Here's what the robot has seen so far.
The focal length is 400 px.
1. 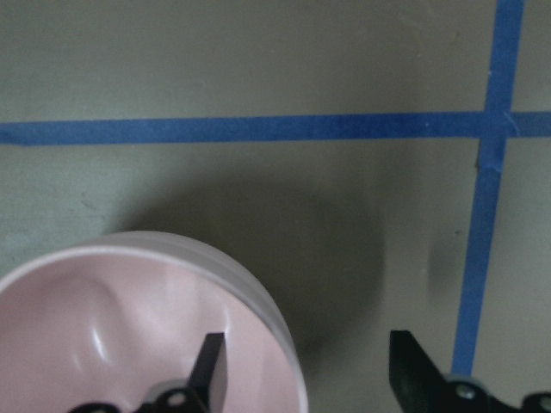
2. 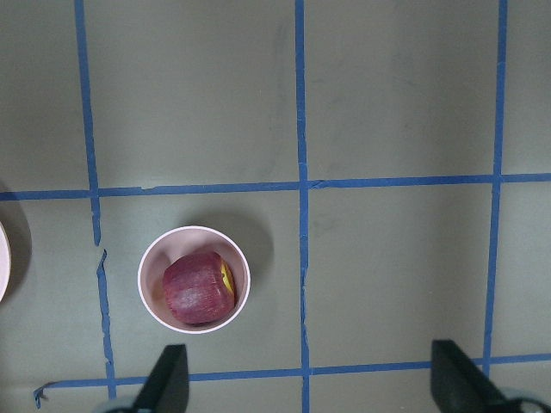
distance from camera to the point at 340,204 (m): 0.475
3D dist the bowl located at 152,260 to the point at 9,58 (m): 0.271
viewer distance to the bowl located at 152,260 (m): 0.436
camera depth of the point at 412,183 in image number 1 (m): 0.163
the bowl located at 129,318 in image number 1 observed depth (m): 0.186
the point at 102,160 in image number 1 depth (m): 0.167
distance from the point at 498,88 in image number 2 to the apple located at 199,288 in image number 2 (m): 0.409
